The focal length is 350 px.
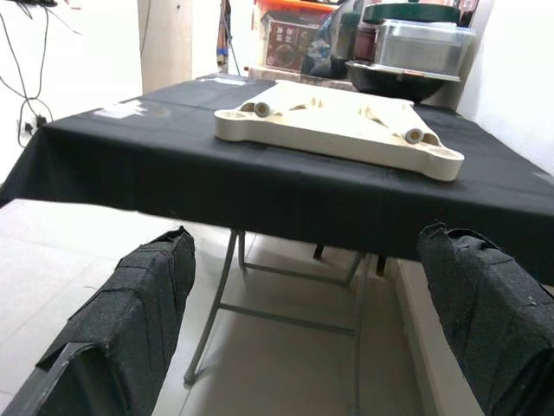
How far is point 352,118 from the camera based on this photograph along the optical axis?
0.685 metres

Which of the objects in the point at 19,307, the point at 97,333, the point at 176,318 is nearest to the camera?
the point at 97,333

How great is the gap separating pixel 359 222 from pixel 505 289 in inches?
15.40

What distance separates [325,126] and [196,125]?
0.710ft

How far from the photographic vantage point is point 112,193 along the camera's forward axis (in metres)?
0.479

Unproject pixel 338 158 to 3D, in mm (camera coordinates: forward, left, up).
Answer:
(536, -92, 70)

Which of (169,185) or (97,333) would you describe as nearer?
(97,333)

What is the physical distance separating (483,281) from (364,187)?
38.5 centimetres

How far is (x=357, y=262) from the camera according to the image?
4.404ft

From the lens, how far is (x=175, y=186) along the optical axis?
1.533 feet

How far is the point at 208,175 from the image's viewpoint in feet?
1.504

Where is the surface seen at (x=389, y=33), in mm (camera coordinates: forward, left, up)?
(1112, -353, 540)

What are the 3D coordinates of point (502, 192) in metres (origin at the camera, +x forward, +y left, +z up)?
(0.500, -0.318, 0.017)

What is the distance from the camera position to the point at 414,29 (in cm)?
109.0

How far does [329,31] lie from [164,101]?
1.023 metres

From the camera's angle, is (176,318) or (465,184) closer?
(176,318)

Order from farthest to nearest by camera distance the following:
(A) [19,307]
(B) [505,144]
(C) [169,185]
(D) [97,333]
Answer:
(A) [19,307]
(B) [505,144]
(C) [169,185]
(D) [97,333]

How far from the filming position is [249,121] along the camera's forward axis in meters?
0.524

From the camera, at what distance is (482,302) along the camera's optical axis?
73 mm

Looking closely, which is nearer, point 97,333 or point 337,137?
point 97,333

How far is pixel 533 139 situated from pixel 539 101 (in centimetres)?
8.1

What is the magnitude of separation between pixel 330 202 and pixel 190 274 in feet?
1.185

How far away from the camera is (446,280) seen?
88 millimetres
